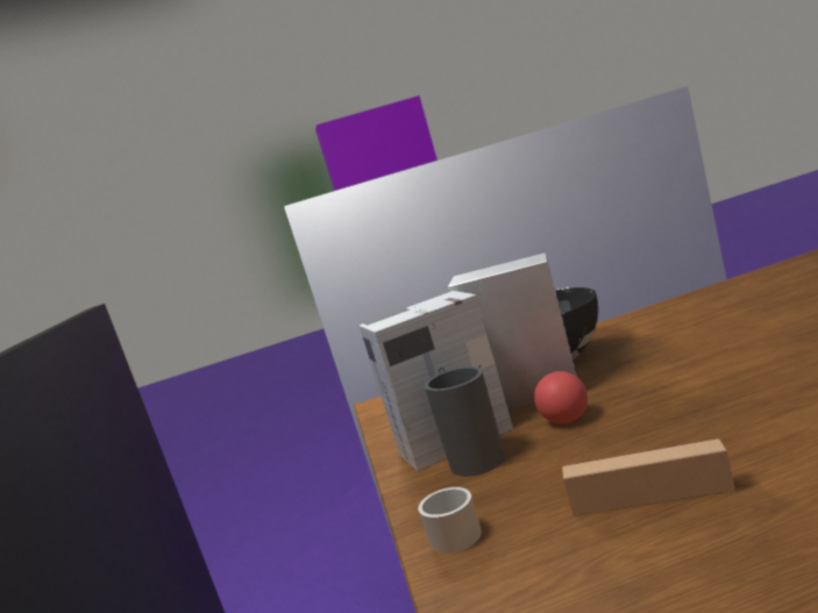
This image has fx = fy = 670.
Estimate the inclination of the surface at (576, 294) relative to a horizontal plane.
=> 86 deg
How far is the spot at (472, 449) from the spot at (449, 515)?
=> 0.131 meters
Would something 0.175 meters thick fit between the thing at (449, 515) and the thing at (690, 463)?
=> no
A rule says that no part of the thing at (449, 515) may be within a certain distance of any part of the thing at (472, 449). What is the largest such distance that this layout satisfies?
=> 0.084 meters
